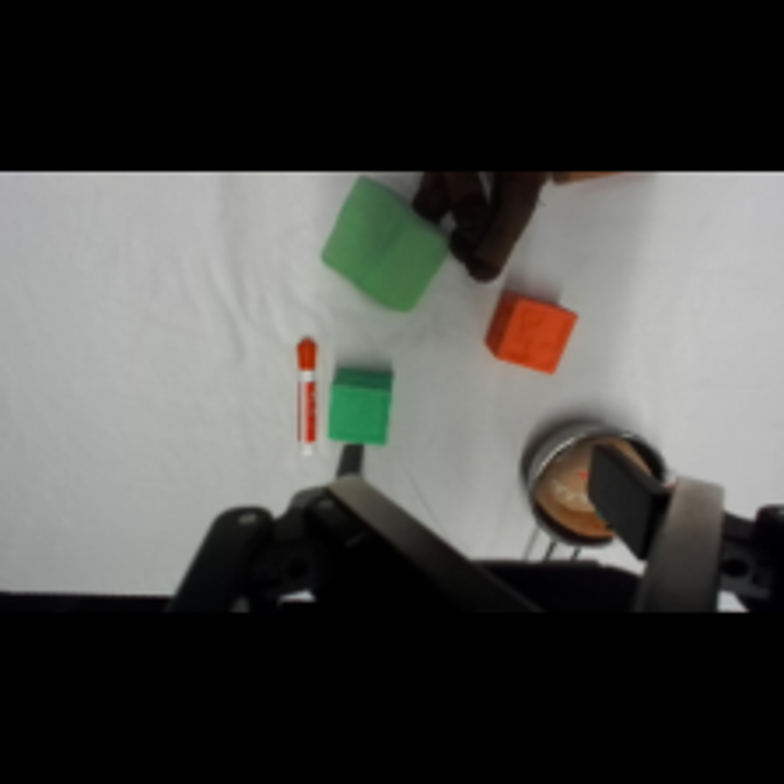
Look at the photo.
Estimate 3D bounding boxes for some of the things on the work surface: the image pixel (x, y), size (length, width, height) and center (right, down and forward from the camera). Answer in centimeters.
green block: [379, 243], [9.9, 7.9, 4.7], [-0.6, -12.5, 36.9] cm
green block: [358, 407], [6.3, 5.6, 4.9], [-3.0, 1.1, 41.4] cm
metal pot: [554, 446], [13.0, 11.8, 4.3], [19.5, 8.5, 43.9] cm

